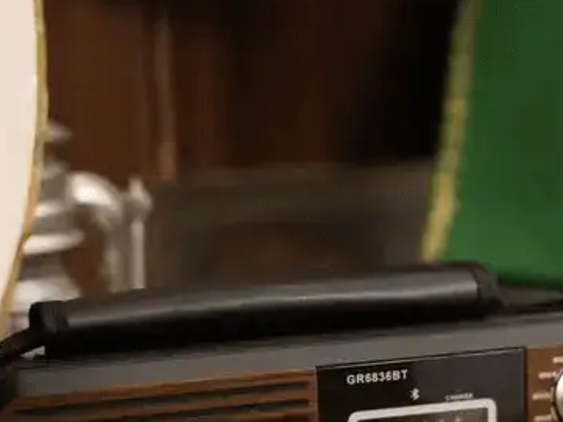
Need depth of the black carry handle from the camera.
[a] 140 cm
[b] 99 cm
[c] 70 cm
[c]
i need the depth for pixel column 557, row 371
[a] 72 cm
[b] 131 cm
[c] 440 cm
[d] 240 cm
[a]
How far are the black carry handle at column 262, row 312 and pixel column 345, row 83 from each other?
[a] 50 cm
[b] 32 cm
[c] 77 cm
[b]
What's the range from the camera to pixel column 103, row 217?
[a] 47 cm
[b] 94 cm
[b]
